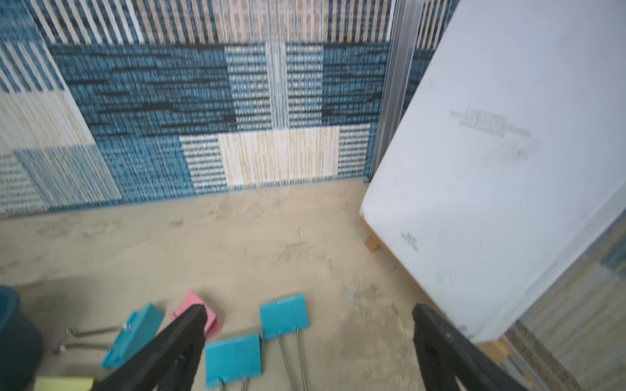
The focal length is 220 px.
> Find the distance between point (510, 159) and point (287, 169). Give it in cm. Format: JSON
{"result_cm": 38.9}
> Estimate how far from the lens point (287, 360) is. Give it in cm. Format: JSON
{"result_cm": 22.4}
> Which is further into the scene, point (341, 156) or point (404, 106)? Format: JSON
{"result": "point (341, 156)"}
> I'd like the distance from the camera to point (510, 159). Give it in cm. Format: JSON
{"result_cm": 16.5}
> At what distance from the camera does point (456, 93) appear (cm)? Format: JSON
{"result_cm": 21.1}
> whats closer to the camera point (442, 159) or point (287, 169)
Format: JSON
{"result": "point (442, 159)"}
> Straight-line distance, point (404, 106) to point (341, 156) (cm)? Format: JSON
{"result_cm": 15.7}
